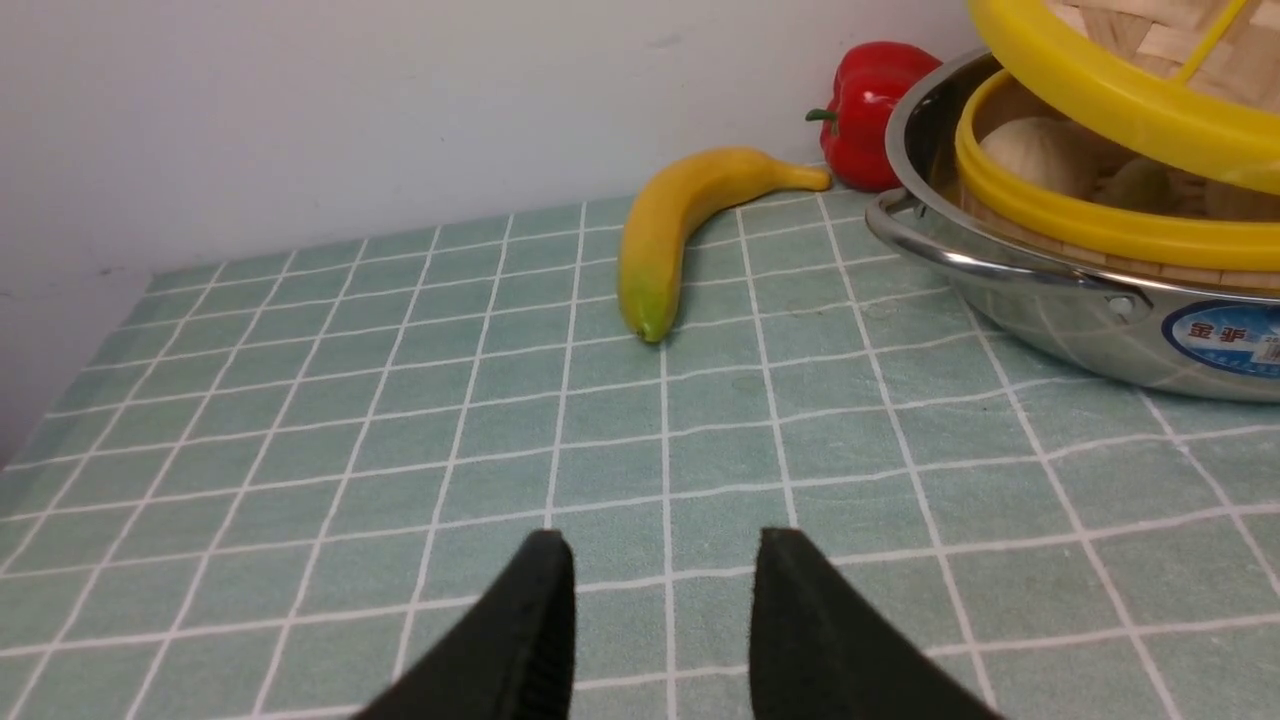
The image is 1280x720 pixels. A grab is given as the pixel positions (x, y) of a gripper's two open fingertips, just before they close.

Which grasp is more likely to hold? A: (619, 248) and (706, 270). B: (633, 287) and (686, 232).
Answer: A

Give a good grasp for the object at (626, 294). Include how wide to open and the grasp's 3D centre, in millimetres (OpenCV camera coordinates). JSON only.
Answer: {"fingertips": [[607, 231], [736, 252]], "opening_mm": 80, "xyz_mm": [14, -70, 484]}

